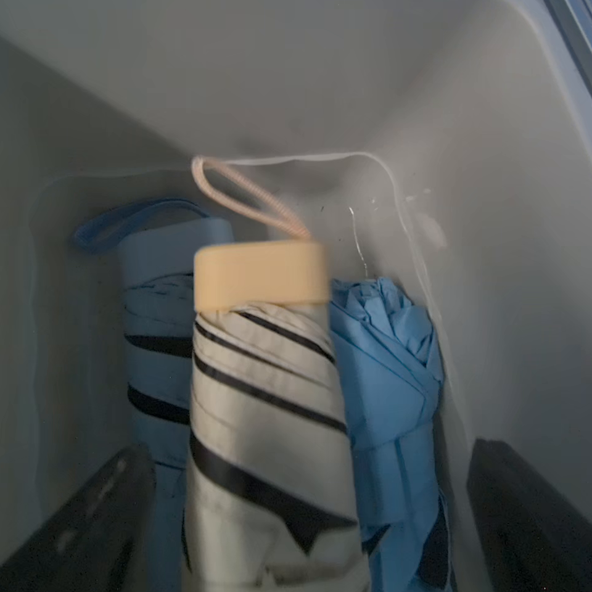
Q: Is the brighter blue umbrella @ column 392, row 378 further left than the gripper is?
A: No.
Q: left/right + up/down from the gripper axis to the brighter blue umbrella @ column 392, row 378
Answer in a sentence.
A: To center the brighter blue umbrella @ column 392, row 378 on the tool axis, the gripper moves 0.036 metres right and 0.037 metres down.
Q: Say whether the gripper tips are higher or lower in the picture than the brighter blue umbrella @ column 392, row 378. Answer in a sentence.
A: In the picture, the gripper tips appear lower than the brighter blue umbrella @ column 392, row 378.
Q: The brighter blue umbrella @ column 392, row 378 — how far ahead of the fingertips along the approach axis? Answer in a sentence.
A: Projected onto the approach axis, the distance from the fingertips to the brighter blue umbrella @ column 392, row 378 comes to 0.070 metres.
